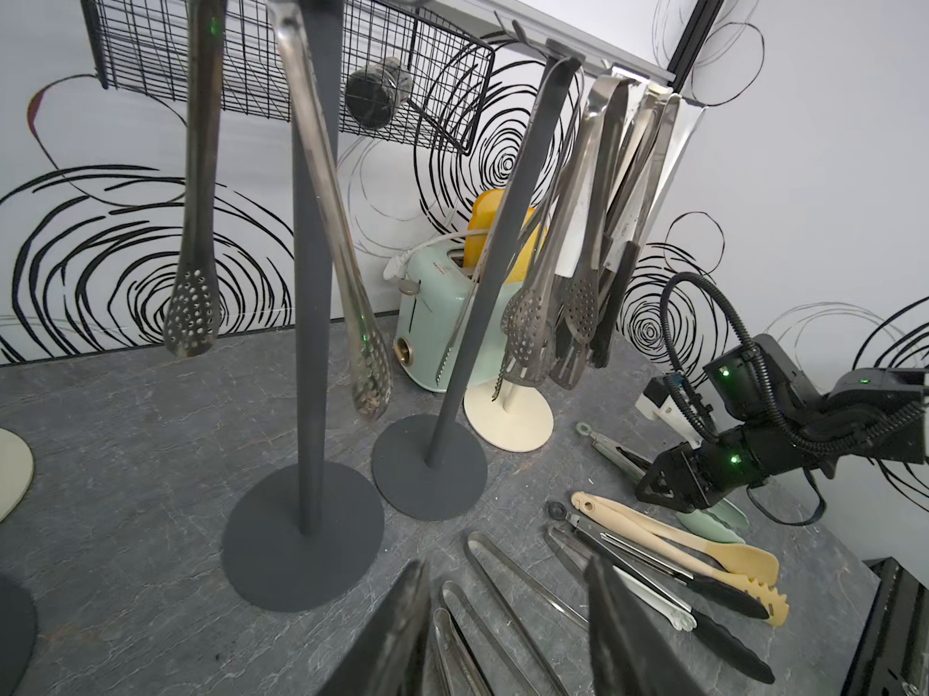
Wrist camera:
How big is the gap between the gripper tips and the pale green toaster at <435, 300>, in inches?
15.8 inches
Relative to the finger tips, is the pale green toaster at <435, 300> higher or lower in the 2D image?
higher
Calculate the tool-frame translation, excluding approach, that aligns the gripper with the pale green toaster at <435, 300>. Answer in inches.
3.3 inches to the left, 2.9 inches down
